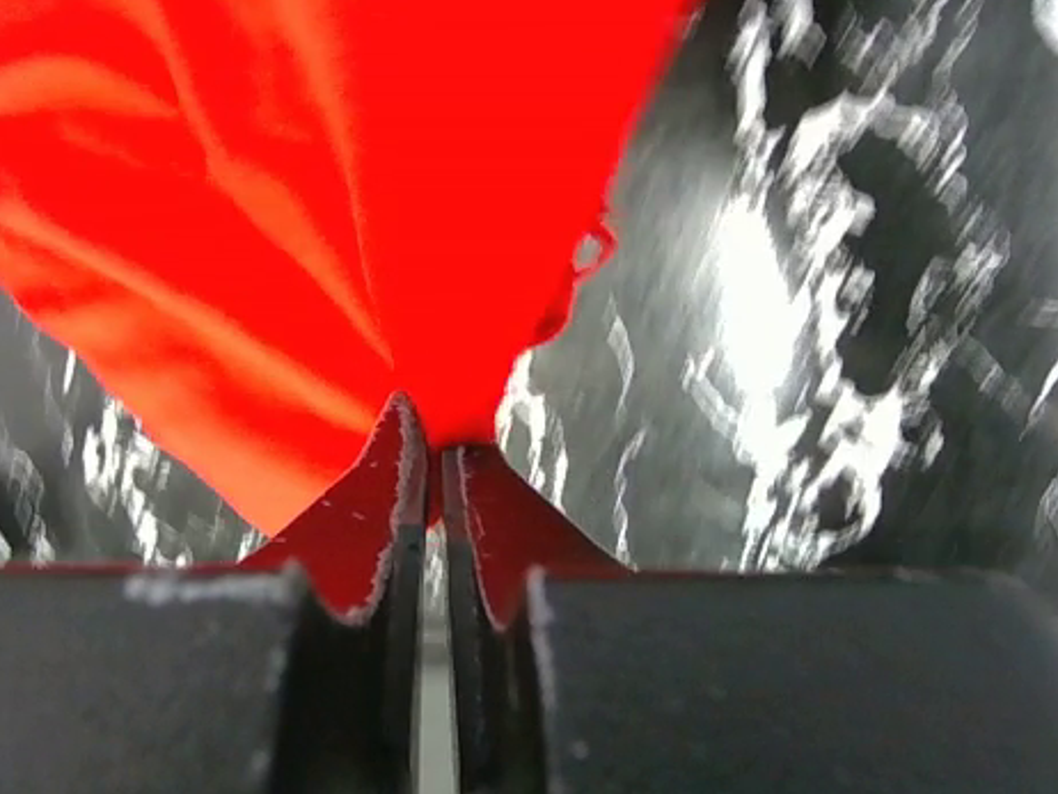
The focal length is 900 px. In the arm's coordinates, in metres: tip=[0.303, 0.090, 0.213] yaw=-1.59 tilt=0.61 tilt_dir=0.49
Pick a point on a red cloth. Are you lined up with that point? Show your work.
Red cloth: pixel (243, 46)
Where the gripper would land if lowered straight down: (616, 169)
Error right in the image ≈ -0.138 m
Error up in the image ≈ 0.042 m
Image right, in the arm's axes = (cos(yaw), sin(yaw)) = (cos(-1.59), sin(-1.59)) = (-0.019, -1.000)
Image up, in the arm's axes = (-sin(yaw), cos(yaw)) = (1.000, -0.019)
Move = error right * image right + error up * image up = -0.138 * (-0.019, -1.000) + 0.042 * (1.000, -0.019) = (0.045, 0.137) m
New position = tip + move = (0.303, 0.090) + (0.045, 0.137) = (0.348, 0.227) m
Distance to move = sqrt(0.045^2 + 0.137^2) = 0.144 m
Lined up (within 0.02 m)? 0.144 >= 0.02, so no
